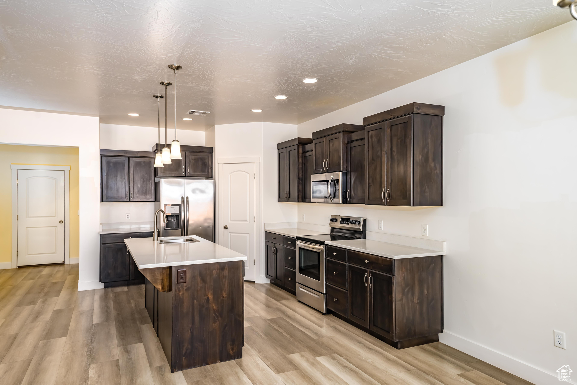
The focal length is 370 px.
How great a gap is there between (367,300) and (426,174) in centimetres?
133

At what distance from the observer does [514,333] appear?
2836 mm

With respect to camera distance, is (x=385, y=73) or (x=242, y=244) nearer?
(x=385, y=73)

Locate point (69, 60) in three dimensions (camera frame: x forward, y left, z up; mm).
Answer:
(3166, 1900, 1141)

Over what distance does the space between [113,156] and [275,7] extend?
4.49 m

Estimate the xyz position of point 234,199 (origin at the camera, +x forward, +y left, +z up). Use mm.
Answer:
(6012, 883, -109)

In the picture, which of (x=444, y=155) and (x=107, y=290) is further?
(x=107, y=290)

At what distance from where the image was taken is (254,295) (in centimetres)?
509

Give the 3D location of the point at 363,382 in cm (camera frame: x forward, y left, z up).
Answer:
(270, -55, -140)

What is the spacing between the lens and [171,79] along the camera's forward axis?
12.1ft

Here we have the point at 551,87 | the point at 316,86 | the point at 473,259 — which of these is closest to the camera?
the point at 551,87

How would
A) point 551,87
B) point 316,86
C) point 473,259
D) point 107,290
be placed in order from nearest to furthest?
1. point 551,87
2. point 473,259
3. point 316,86
4. point 107,290

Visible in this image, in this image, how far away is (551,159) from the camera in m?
2.60

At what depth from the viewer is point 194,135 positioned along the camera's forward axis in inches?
262

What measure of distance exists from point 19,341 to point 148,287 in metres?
1.24

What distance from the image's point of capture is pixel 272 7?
7.50ft

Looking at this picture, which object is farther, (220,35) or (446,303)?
(446,303)

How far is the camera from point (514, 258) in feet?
9.33

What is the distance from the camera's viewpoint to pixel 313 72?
11.5 feet

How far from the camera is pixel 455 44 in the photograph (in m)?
2.85

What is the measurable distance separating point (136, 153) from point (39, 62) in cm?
279

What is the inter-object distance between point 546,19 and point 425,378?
2661mm

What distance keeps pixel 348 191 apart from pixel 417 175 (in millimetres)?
1184
